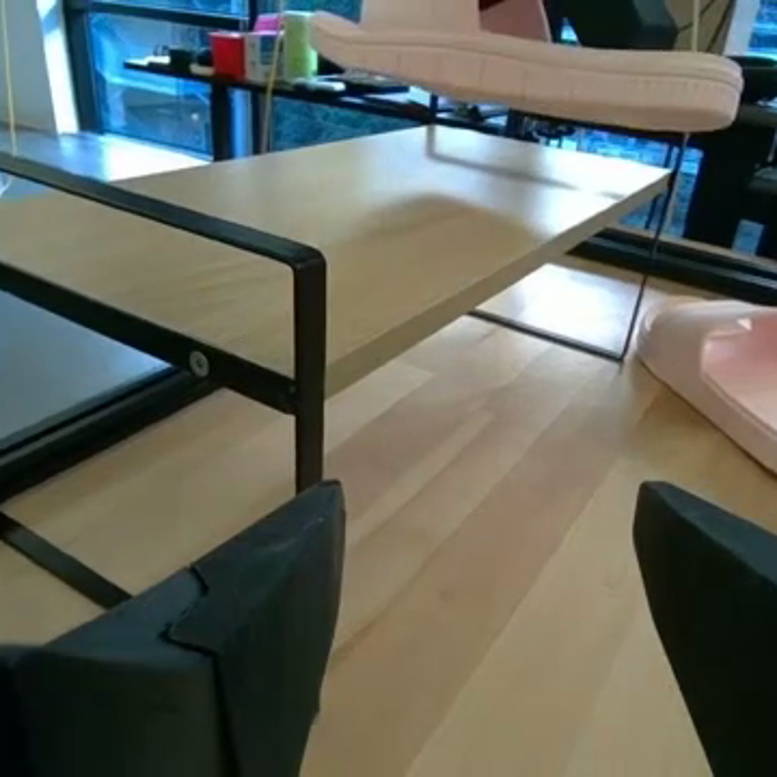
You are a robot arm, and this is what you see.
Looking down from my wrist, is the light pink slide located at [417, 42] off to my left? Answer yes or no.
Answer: Yes
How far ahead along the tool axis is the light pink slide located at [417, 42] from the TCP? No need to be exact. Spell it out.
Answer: Thirty-two centimetres
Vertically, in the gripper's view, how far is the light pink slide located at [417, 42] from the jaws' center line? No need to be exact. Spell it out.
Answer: Up by eleven centimetres
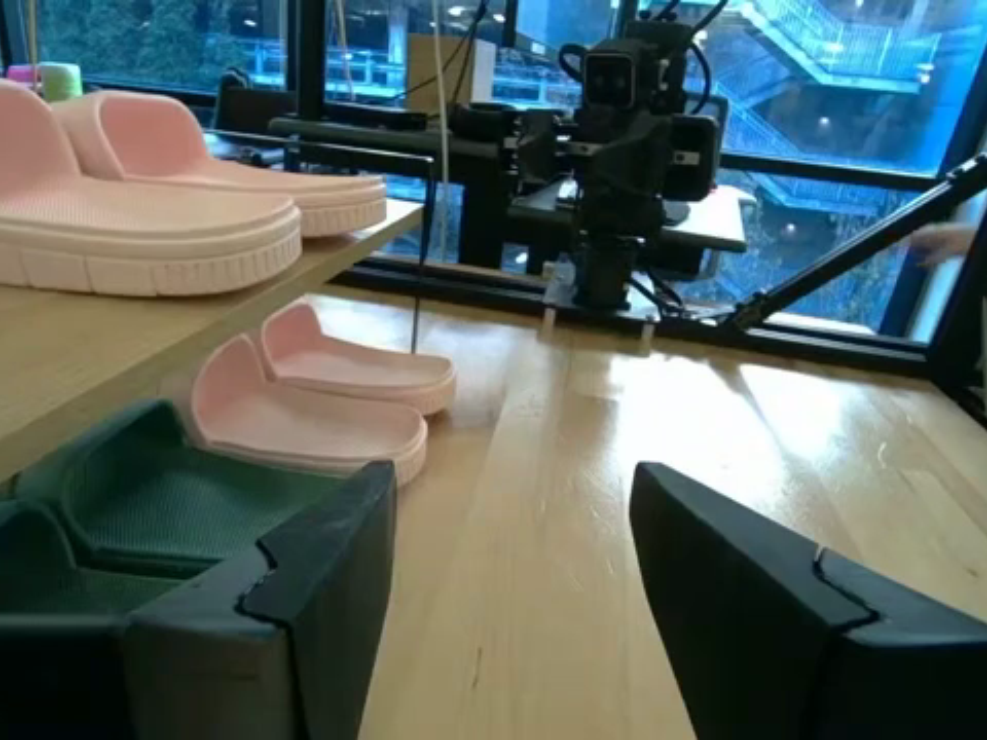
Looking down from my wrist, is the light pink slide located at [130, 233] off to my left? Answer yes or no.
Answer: Yes
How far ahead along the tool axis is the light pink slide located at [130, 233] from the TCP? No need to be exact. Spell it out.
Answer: Fifteen centimetres
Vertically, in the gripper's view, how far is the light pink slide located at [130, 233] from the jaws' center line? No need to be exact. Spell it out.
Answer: Up by two centimetres
